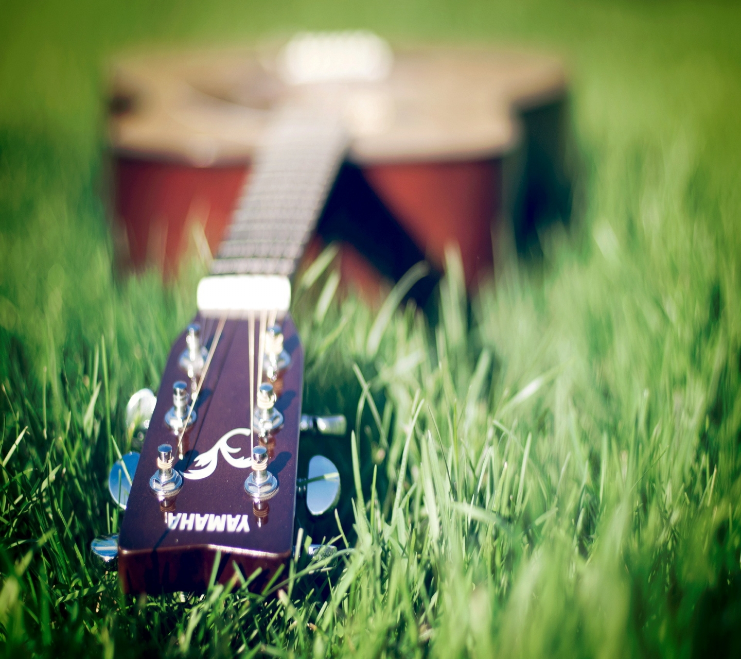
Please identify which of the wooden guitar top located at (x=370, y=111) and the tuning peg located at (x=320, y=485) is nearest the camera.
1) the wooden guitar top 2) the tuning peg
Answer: 2
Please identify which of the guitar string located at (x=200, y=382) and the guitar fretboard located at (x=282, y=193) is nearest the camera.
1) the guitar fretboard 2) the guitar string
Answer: 2
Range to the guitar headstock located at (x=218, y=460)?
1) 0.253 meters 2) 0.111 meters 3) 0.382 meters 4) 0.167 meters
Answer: 3
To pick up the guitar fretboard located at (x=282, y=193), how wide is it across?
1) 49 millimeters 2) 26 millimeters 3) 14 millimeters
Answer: 1
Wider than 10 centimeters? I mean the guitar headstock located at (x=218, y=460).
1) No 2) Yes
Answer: 1
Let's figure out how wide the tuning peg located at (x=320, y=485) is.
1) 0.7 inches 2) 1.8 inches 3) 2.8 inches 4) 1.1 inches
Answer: 1
